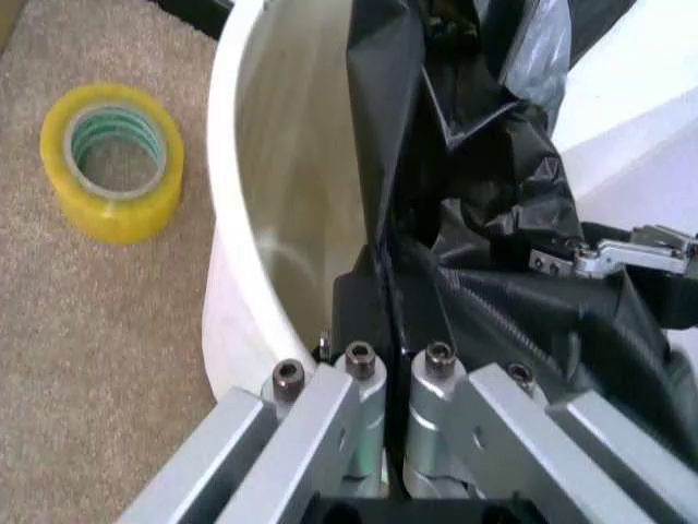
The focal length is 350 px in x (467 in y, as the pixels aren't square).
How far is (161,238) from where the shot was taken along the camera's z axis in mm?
398

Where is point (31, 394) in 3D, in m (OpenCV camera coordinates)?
(-0.280, 0.087, 0.312)

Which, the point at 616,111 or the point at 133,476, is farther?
the point at 616,111

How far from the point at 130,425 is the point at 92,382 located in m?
0.047

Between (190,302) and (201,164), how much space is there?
0.454 ft

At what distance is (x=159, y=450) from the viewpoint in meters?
0.338

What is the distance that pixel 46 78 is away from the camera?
39.6 centimetres

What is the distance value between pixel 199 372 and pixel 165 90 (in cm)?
27.8

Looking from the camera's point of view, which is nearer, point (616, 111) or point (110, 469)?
point (110, 469)

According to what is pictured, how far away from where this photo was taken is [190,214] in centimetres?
42.1

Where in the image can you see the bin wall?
(245, 284)

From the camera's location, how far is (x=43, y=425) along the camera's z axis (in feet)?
1.011

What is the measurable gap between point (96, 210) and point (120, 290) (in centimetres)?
6.5

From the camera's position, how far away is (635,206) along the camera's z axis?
596mm

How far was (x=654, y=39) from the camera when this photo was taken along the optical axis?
0.426 meters

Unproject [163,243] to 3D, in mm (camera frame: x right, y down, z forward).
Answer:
(-206, -17, 396)

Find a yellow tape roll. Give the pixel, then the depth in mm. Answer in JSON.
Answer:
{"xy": [111, 162], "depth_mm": 399}

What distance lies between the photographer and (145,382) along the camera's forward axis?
1.149 ft

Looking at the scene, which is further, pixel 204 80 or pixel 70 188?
pixel 204 80
